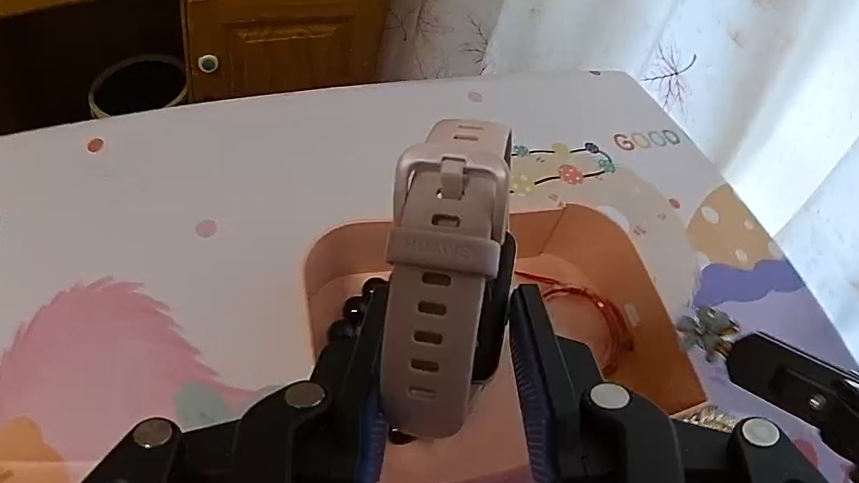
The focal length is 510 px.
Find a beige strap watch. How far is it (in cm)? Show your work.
Position in the image: (452, 182)
Edges: (391, 272), (486, 284)
Span in pixels = √((486 − 391)² + (284 − 272)²) = 96 px
Physical span ≈ 1.6 cm
Depth = focal length × physical span ÷ span in pixels = 510 × 1.6 ÷ 96 = 8.5 cm
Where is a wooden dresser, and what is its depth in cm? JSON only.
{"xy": [33, 12], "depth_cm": 53.0}
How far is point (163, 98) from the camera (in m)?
0.951
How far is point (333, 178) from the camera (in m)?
0.315
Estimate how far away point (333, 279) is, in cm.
24.7
